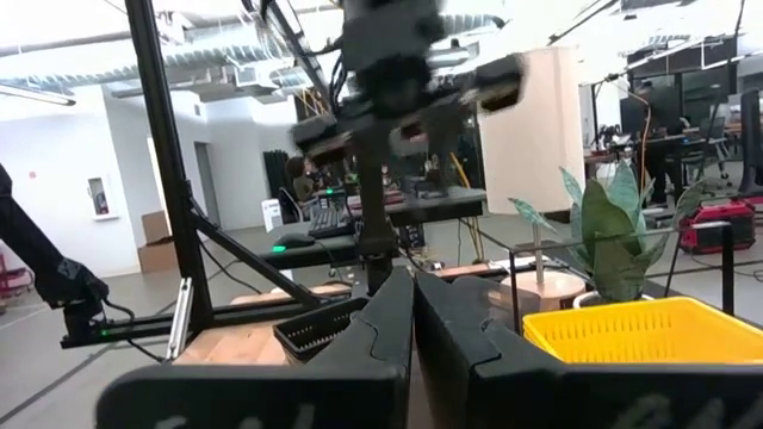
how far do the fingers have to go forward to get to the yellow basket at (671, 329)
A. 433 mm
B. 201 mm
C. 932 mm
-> B
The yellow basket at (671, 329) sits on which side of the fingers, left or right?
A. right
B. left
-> A
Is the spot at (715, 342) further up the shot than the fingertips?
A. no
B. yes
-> A
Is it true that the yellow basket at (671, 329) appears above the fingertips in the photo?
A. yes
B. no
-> B
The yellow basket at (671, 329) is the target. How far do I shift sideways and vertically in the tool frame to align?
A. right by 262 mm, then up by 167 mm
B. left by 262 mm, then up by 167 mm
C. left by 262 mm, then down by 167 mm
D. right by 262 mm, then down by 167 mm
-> D
